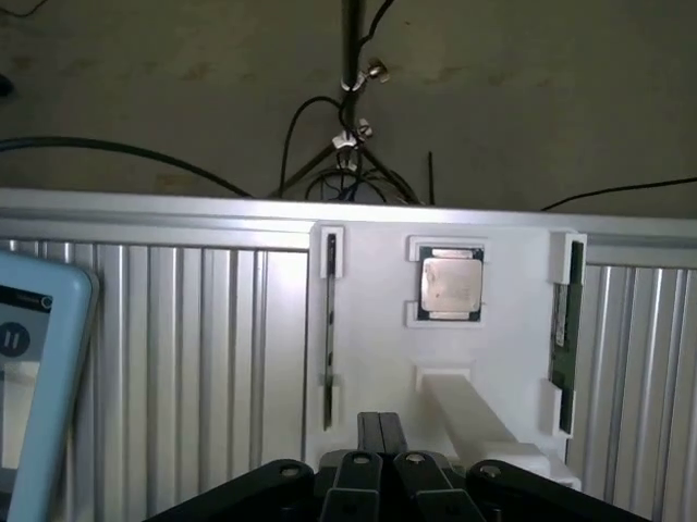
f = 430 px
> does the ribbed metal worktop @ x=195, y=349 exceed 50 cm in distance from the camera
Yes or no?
no
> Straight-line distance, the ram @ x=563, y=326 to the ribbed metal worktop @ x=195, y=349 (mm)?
The actual distance between the ram @ x=563, y=326 and the ribbed metal worktop @ x=195, y=349 is close to 268 mm.
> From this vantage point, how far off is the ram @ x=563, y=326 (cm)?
The ram @ x=563, y=326 lies at roughly 30.0 cm from the camera.
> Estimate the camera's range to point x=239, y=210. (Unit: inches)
The range from the camera to point x=239, y=210 is 12.4 in.
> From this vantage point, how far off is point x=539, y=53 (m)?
Looking through the camera, point x=539, y=53 is about 1.158 m away.
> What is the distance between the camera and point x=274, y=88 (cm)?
Point x=274, y=88 has a depth from the camera of 114.4 cm.
